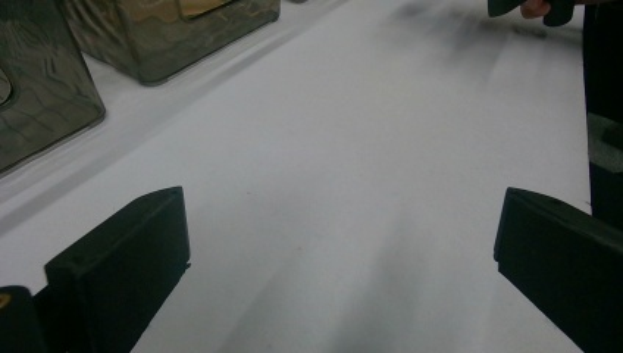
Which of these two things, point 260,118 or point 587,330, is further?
point 260,118

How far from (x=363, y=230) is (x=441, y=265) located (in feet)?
0.129

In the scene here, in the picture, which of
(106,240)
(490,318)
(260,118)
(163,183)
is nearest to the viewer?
(106,240)

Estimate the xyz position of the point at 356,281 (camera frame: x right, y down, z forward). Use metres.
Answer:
(0.019, 0.046, 0.138)

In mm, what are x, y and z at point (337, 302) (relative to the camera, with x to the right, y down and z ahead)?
(11, 52, 132)

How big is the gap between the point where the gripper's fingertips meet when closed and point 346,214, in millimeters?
50

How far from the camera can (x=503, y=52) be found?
11.99 inches

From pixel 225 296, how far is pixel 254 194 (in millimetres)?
52

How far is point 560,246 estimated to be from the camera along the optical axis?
71mm

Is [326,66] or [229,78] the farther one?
[326,66]

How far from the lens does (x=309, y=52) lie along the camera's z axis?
0.262 m

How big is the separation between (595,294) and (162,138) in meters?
0.188

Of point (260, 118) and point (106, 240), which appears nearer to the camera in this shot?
point (106, 240)

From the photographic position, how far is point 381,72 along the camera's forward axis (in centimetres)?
25.4

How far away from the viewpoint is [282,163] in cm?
17.8

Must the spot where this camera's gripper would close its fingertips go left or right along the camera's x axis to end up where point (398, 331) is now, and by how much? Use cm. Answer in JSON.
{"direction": "right", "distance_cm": 2.5}

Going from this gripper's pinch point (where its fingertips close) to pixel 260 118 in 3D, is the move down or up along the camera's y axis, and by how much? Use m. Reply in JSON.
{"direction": "up", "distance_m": 0.044}

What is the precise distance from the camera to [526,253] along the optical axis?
7.9cm

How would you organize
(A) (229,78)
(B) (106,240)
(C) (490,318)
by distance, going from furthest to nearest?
(A) (229,78) > (C) (490,318) > (B) (106,240)

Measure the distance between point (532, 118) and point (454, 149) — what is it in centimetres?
8.5

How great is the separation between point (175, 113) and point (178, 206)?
0.441 ft

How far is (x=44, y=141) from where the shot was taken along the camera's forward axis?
16.1cm

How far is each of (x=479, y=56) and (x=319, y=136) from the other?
0.198m

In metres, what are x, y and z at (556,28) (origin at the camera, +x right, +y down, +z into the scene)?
(0.277, -0.167, 0.359)

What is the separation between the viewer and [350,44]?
10.93 inches

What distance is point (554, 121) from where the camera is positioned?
238mm

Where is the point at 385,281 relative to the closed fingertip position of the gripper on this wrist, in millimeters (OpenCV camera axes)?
(23, 39, 27)
